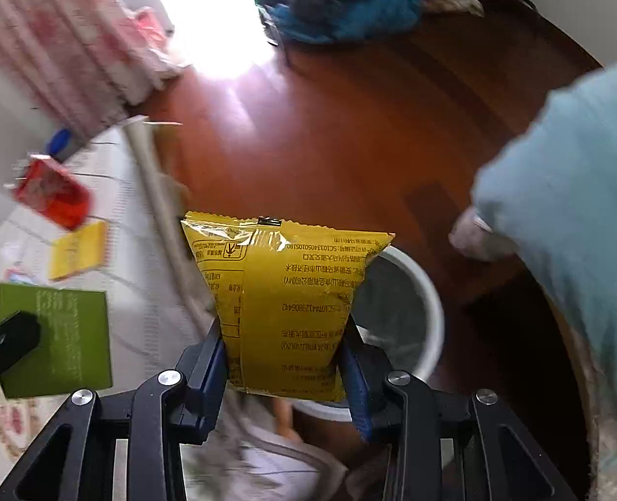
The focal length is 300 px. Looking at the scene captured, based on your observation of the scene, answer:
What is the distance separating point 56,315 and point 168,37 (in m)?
1.856

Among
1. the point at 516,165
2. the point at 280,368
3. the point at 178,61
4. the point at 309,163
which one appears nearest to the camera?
the point at 280,368

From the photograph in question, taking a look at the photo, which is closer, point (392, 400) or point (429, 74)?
point (392, 400)

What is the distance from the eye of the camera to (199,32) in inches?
48.53

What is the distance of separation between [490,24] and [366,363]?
5.377 feet

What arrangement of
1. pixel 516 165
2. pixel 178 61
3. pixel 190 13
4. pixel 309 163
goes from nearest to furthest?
pixel 516 165
pixel 309 163
pixel 178 61
pixel 190 13

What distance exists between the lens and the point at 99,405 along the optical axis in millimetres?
62

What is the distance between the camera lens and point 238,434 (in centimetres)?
31.2

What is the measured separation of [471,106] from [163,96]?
117.7 cm

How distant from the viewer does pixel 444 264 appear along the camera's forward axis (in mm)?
645

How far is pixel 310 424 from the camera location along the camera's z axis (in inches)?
22.51

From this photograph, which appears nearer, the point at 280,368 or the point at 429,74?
the point at 280,368

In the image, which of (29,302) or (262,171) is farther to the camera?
(262,171)

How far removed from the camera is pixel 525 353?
539 mm

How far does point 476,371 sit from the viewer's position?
55.2 cm

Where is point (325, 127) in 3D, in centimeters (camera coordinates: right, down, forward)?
(5.3, -35.6, 82.7)

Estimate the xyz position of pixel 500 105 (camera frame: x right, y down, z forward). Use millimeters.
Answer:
(647, -467, 765)

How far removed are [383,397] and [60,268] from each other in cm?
36.8

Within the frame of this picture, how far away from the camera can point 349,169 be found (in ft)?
2.511

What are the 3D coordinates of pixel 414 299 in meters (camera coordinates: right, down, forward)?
(0.152, 0.070, 0.411)

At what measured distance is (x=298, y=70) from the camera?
0.939 meters

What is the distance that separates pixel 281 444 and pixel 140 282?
0.270 meters
